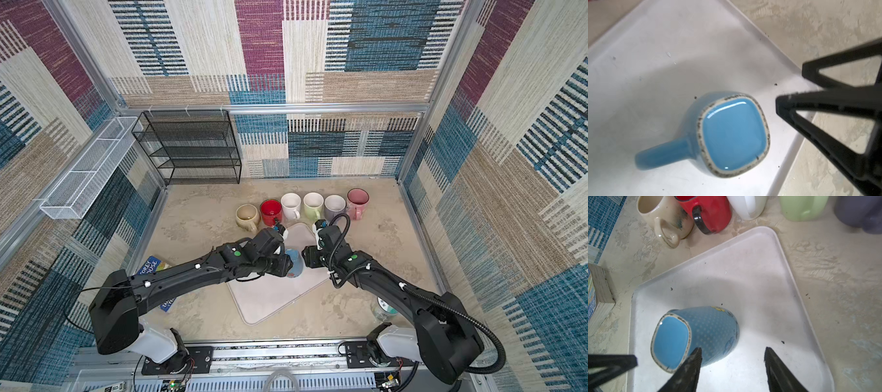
which way to nudge the arm for the white plastic tray @ x=623, y=110, left or right
Answer in a sentence.
Horizontally, the white plastic tray @ x=623, y=110 is offset from the gripper to the left.
How far forward until the jaws are level with the white plastic tray @ x=623, y=110? Answer in a sentence.
For the fingertips to be even with the white plastic tray @ x=623, y=110, the arm must advance 3.8in.
